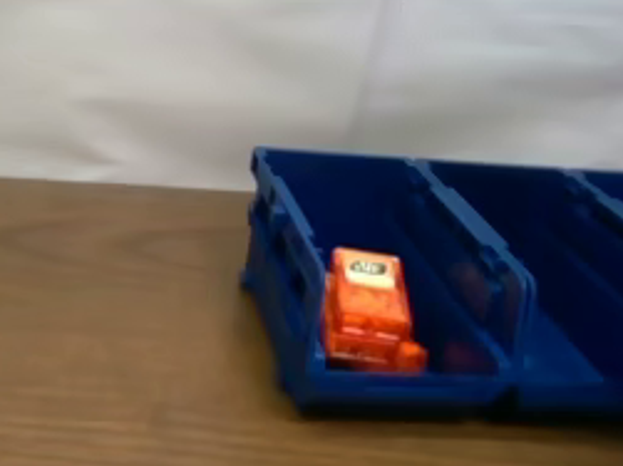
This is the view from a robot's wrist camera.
> Tell me which of the spot at 271,318 and the spot at 147,23 is more distant from the lens.
the spot at 147,23
> What depth would a depth sensor at the camera report for the spot at 192,306?
47.3 cm
> What's the z-distance of the spot at 577,199 from the camera?
53.0 cm
> Compute the norm of the vector from the spot at 147,23 to the spot at 271,318.
24.4 cm
> Measure the spot at 192,306 to the spot at 577,199, straight line.
23.6 cm
> How much farther away does the spot at 85,80 sit than the spot at 472,231?
13.4 cm
> From this vantage point, how far off is the spot at 90,154?
59.4 cm
> need distance the spot at 90,154 to the spot at 85,80
5.7 cm
